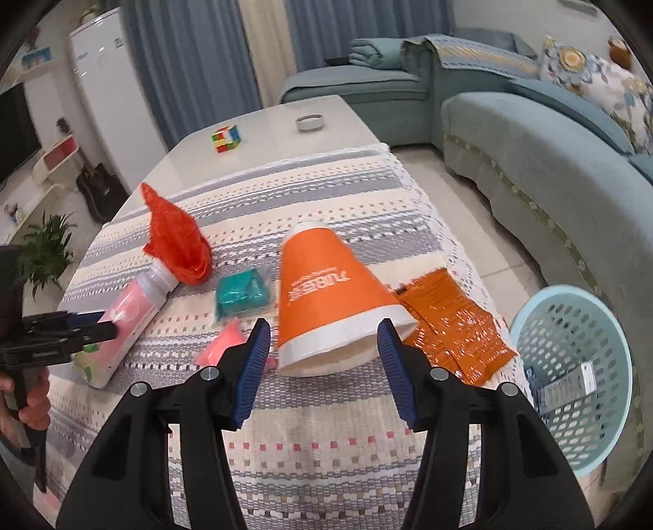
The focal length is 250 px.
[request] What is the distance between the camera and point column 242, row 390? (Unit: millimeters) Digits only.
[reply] 78
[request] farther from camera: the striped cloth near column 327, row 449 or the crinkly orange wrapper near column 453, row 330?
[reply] crinkly orange wrapper
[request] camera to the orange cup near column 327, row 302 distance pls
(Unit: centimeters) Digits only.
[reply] 16.5
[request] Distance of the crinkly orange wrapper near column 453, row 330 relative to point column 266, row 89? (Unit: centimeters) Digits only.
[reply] 218.9
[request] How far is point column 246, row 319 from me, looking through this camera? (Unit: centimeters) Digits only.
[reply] 22.2
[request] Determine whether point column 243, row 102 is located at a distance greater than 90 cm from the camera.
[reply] Yes
